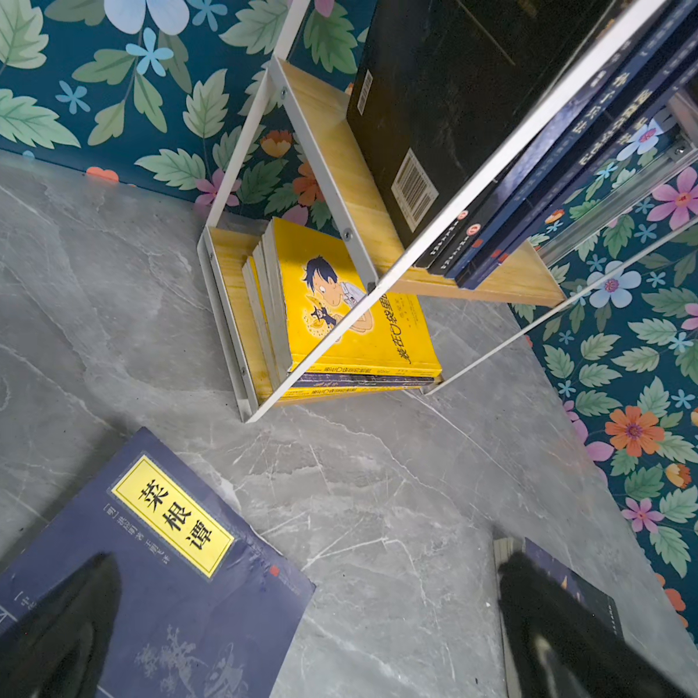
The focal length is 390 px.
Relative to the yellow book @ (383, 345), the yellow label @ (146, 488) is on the left in the image.
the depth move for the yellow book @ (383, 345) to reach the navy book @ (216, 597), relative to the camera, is closer
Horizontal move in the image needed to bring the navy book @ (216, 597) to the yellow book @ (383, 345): right.
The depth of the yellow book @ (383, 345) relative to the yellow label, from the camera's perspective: farther.
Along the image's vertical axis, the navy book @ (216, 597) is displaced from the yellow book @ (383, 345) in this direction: down.
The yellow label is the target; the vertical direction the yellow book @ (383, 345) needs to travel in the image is down.
